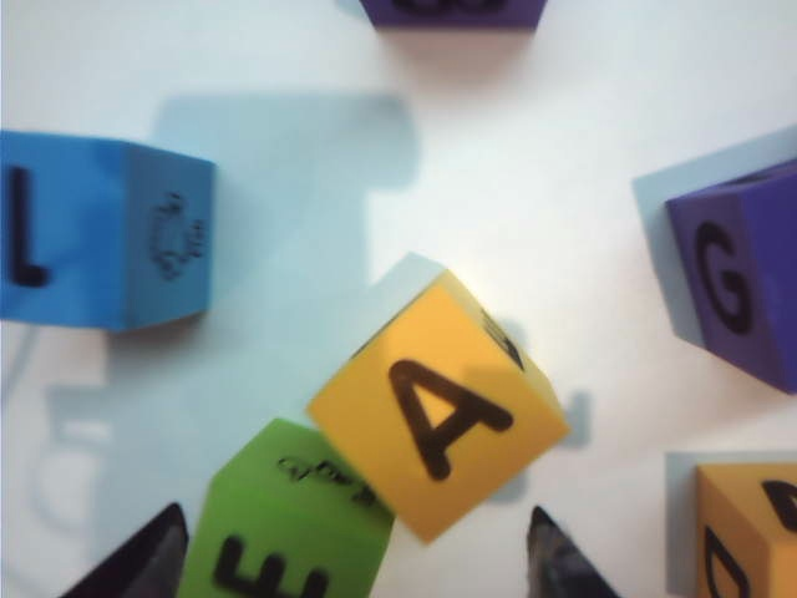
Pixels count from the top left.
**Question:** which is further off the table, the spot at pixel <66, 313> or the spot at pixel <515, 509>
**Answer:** the spot at pixel <66, 313>

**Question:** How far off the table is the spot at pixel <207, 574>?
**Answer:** 2.1 inches

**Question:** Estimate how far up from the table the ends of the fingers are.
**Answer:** 4.0 inches

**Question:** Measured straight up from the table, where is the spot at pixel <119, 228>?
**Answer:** 1.9 inches

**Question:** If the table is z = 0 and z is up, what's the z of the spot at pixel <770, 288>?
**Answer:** 2.0 inches

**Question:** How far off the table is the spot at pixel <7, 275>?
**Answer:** 2.0 inches

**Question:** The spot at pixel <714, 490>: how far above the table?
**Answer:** 0.6 inches

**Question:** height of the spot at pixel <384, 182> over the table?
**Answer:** 0.0 inches

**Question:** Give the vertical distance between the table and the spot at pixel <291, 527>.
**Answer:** 2.1 inches

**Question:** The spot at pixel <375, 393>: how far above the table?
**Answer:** 2.1 inches

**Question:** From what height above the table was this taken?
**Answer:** 7.4 inches

